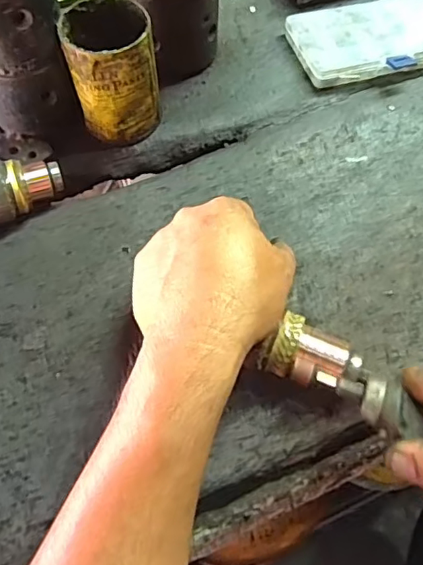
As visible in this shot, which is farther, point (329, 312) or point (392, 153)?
point (392, 153)

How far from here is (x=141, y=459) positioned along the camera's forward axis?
0.306m

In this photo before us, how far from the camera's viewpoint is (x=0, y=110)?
46.4 centimetres

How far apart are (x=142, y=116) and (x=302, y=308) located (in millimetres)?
224

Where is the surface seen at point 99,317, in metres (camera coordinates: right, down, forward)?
(-0.089, 0.023, 0.434)

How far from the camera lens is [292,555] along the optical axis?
1122 mm

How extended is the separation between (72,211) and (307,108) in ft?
0.838

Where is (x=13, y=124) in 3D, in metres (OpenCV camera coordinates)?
(-0.183, -0.148, 0.473)

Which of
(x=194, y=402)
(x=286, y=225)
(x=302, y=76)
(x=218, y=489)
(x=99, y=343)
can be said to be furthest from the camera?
(x=302, y=76)

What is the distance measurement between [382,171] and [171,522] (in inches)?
13.74

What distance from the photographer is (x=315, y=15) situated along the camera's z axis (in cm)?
54.0

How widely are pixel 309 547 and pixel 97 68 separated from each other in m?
1.014

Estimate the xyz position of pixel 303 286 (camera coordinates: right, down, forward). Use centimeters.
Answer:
(7.6, -0.1, 44.7)

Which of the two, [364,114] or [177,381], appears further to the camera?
[364,114]

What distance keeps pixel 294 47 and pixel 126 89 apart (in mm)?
213

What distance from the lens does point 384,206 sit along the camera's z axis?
1.580 ft

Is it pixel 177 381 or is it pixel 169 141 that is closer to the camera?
pixel 177 381

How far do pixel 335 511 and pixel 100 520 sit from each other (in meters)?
0.464

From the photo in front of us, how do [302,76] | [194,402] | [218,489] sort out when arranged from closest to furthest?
1. [194,402]
2. [218,489]
3. [302,76]

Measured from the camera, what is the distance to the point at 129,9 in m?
0.426

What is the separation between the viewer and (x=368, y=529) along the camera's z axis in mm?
1115

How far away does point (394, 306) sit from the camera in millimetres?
440

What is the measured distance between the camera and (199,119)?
50.8 cm
